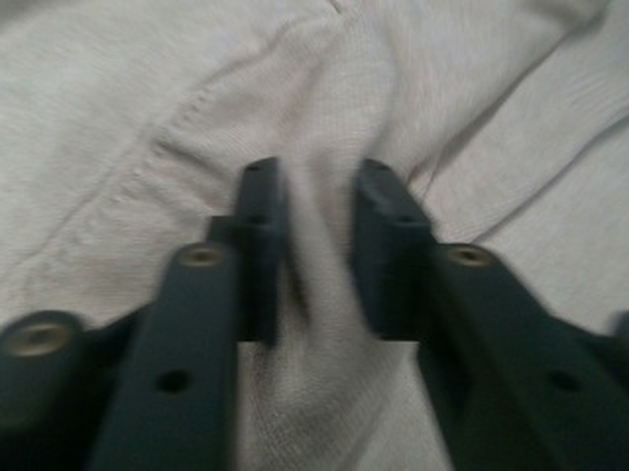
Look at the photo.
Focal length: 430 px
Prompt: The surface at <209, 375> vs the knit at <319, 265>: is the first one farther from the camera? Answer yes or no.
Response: no

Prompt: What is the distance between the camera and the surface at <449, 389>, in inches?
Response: 3.0

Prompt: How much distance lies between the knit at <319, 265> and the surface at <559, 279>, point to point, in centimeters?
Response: 7.9

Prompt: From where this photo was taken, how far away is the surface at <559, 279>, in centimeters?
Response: 13.8

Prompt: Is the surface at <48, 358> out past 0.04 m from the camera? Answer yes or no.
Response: yes

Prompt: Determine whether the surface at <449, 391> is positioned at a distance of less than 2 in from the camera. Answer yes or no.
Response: no

